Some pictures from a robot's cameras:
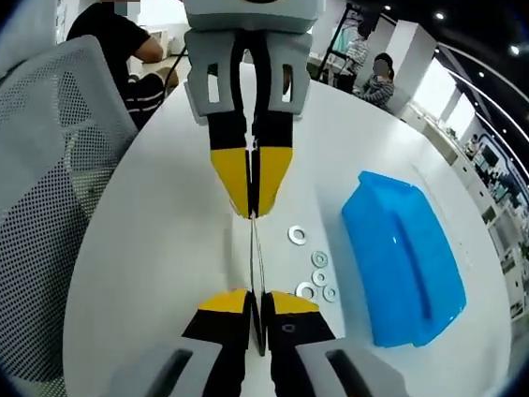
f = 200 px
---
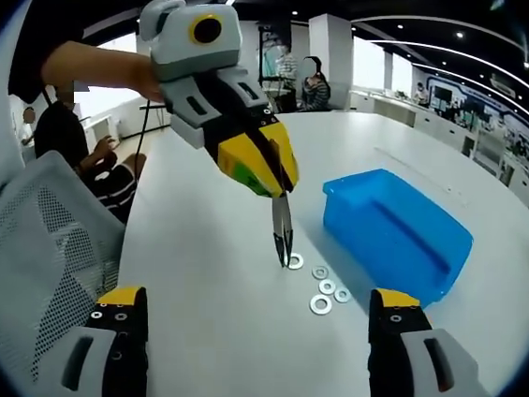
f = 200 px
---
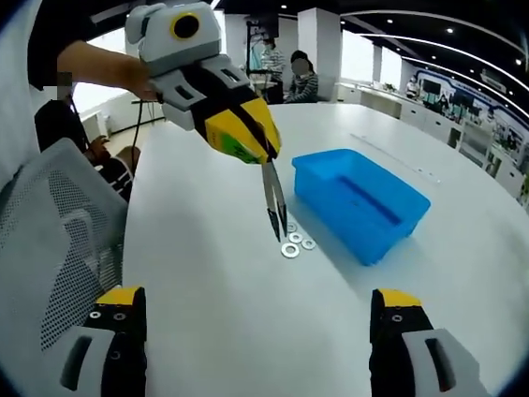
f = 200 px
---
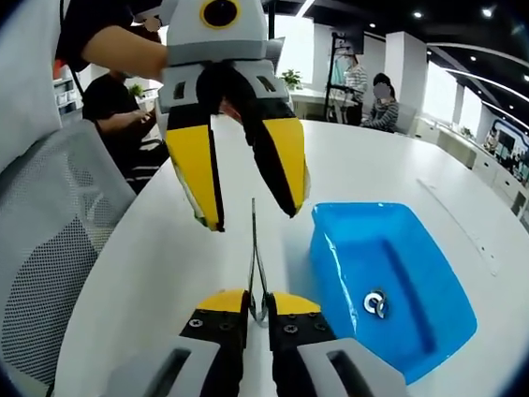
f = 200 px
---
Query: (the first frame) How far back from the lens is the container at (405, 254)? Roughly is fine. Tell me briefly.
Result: Roughly 7 in from the viewpoint.
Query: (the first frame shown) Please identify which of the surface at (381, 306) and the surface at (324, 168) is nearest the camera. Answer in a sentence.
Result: The nearer one is the surface at (381, 306).
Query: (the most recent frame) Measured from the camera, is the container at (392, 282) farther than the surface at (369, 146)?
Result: No.
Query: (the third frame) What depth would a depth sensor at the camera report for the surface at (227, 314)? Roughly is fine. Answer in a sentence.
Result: The camera is 6 in from the surface at (227, 314).
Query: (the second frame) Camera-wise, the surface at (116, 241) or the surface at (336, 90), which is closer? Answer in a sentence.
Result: The nearer one is the surface at (116, 241).
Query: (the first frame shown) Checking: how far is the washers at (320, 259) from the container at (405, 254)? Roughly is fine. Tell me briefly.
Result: Around 5 in.
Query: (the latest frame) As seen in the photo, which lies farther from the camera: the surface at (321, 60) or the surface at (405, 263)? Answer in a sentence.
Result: The more distant is the surface at (321, 60).
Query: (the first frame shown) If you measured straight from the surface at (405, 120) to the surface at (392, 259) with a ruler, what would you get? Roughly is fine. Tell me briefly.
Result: Straight line: 145 in.
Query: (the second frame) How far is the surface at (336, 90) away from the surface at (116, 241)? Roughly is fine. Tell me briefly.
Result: Roughly 97 in in a straight line.
